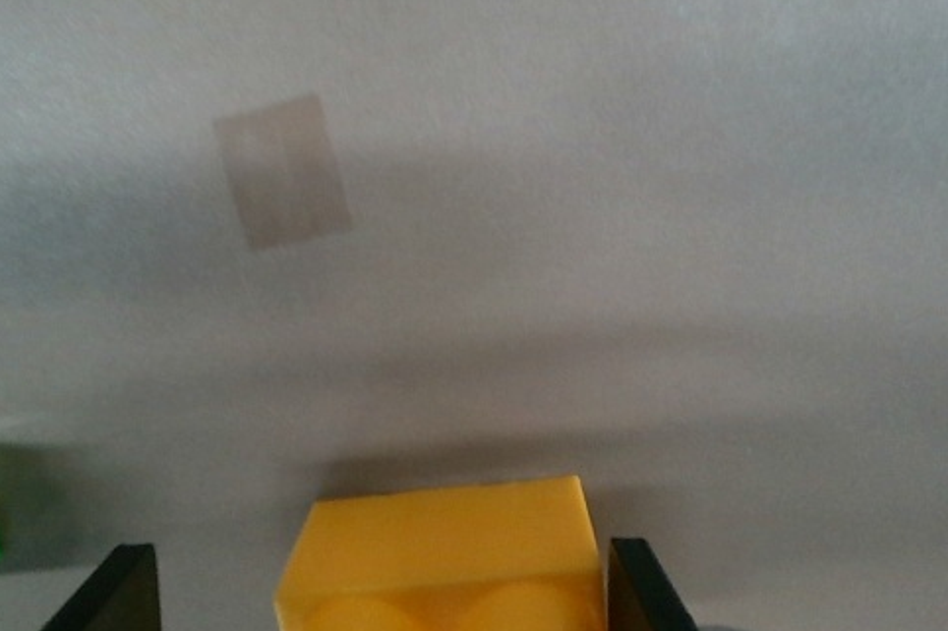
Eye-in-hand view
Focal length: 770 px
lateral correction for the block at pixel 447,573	Right.
